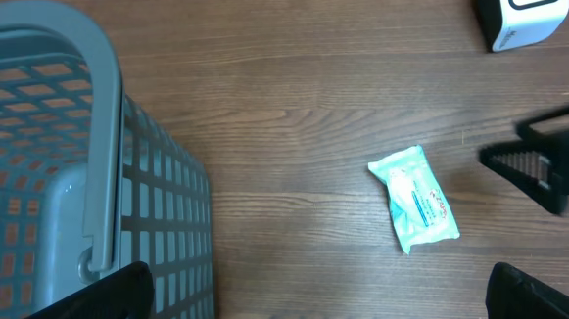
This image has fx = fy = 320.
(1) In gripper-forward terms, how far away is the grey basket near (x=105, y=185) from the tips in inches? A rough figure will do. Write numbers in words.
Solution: three inches
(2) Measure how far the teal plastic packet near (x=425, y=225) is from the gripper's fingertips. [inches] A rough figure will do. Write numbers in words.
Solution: thirteen inches
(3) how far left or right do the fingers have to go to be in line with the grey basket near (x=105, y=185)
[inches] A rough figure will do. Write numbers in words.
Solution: four inches left
